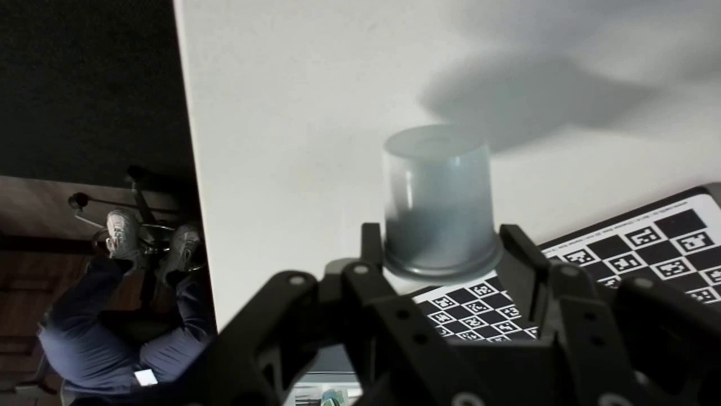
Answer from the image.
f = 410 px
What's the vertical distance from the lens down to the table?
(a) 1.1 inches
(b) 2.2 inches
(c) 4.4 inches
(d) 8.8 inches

(c) 4.4 inches

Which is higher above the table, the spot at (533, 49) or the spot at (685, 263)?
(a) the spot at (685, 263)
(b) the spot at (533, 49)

(a) the spot at (685, 263)

